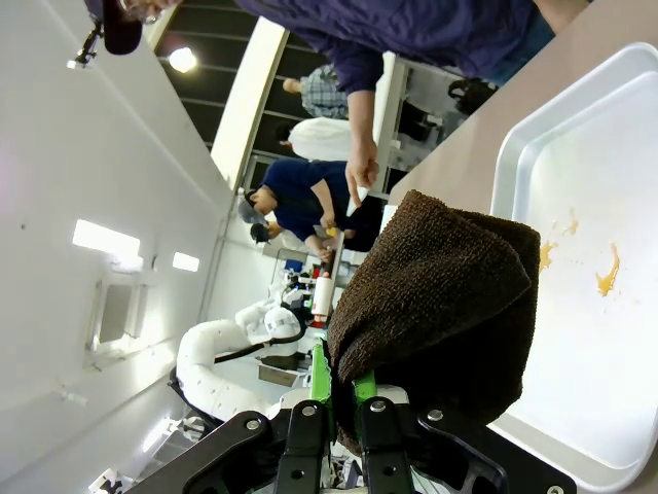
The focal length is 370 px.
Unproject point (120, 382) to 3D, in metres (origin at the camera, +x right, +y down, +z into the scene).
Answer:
(-1.991, 1.222, 3.067)

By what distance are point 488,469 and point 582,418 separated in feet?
0.841

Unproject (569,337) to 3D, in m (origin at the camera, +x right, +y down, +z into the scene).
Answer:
(0.222, 0.077, 0.294)

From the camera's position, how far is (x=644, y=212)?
0.224 meters

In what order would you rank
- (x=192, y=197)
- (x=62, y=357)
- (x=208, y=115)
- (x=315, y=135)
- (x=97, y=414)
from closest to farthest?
(x=62, y=357), (x=97, y=414), (x=315, y=135), (x=192, y=197), (x=208, y=115)

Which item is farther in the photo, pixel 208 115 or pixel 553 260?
pixel 208 115

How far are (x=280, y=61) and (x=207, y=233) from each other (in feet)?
8.900

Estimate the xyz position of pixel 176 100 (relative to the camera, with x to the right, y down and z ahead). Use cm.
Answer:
(-140.1, -140.8, 305.4)

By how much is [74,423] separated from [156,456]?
2.165 metres

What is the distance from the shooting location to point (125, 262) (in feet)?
9.528

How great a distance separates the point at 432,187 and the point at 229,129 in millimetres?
4862

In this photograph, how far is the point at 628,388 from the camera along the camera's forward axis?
20.3 centimetres

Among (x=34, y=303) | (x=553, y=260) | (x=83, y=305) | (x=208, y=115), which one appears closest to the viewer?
(x=553, y=260)

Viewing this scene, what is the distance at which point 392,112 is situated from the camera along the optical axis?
6.588 feet

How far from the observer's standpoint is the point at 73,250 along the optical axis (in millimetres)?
2098

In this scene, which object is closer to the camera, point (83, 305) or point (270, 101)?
point (83, 305)

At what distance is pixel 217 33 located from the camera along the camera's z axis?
4.540 m

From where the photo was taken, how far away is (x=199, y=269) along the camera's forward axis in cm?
493.3

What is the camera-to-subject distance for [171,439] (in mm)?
4423

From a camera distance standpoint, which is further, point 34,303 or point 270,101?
point 270,101

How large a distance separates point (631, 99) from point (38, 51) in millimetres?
2216

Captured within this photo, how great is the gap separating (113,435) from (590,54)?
13.405ft

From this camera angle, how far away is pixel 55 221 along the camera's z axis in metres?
1.845
